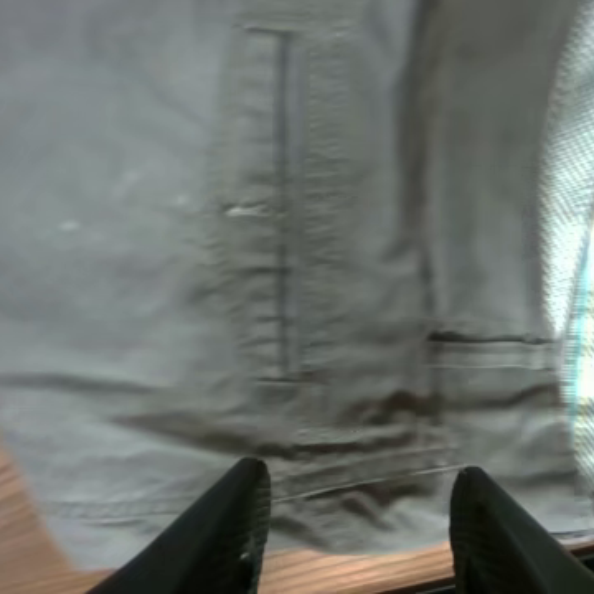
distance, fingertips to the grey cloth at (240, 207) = 152 mm
